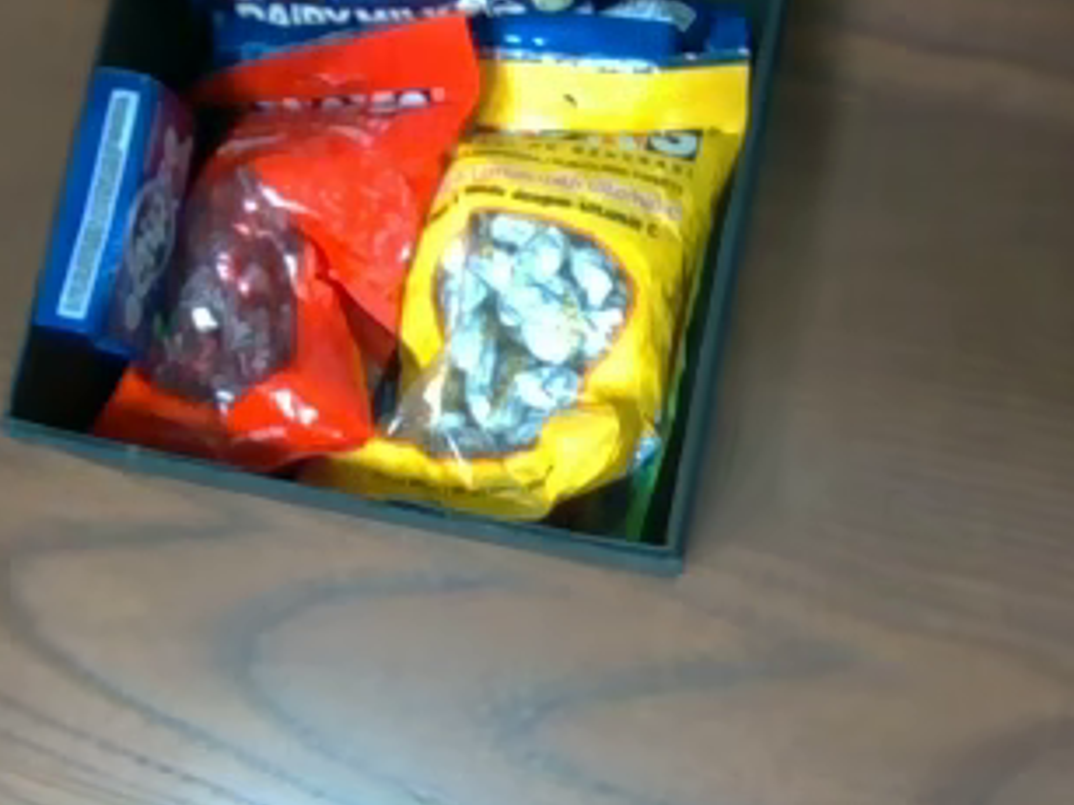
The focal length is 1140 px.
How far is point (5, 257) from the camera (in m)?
0.423
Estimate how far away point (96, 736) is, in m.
0.393
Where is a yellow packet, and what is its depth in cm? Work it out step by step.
Pixel: (571, 222)
Opposite edges: (459, 507), (646, 73)
Apparent size = √((646 − 459)² + (507 − 73)²) = 473 px
Real size ≈ 14.0 cm
Distance = focal length × real size / apparent size = 1140 × 14.0 / 473 = 33.7 cm
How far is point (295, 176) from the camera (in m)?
0.336
